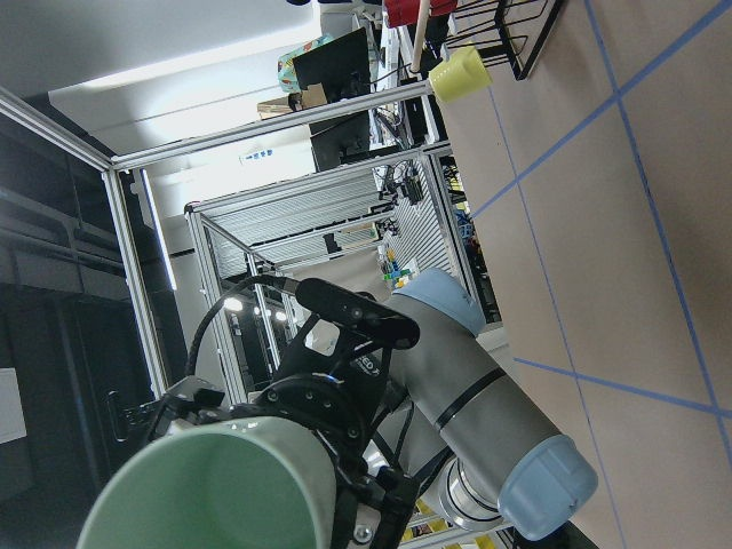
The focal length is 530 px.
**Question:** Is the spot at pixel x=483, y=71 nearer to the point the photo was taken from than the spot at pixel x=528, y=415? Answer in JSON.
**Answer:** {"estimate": false}

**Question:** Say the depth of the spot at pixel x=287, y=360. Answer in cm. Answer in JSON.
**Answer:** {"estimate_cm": 36.0}

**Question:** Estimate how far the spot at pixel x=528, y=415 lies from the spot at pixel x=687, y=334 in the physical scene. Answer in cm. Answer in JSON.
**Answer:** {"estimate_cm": 36.8}

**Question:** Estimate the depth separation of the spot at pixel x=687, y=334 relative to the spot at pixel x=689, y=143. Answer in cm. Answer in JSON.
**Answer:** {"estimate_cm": 9.3}

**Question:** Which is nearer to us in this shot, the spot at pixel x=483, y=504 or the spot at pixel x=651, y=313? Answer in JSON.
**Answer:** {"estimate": "spot at pixel x=483, y=504"}

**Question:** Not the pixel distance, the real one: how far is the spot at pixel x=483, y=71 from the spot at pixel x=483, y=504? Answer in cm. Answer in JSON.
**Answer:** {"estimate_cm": 61.5}

